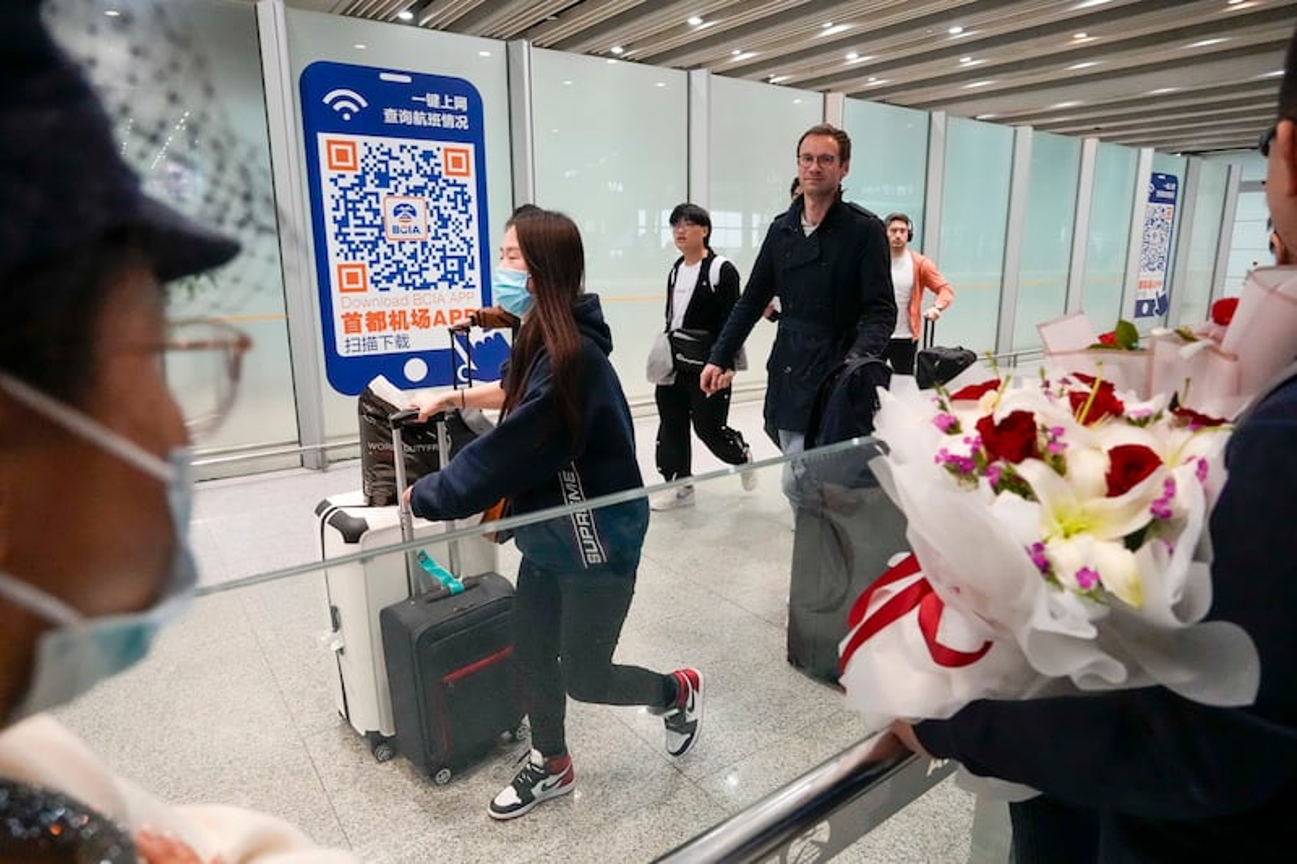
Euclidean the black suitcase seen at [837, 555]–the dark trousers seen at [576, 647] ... 103 cm
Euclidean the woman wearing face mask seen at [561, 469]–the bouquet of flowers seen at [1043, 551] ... 164 cm
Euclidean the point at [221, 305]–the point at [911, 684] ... 115 cm
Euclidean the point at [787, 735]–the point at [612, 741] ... 64 cm
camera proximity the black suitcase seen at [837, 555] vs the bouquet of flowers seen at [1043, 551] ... The bouquet of flowers
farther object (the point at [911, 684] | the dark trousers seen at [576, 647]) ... The dark trousers seen at [576, 647]
